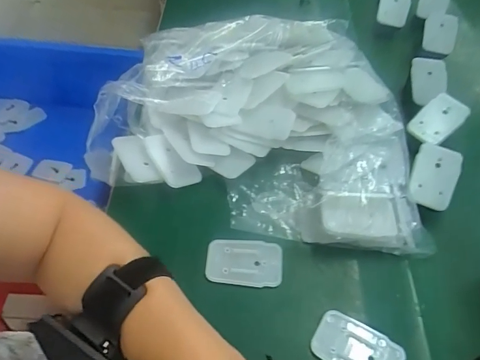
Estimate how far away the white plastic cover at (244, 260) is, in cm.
36.4
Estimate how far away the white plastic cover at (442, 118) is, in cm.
44.8
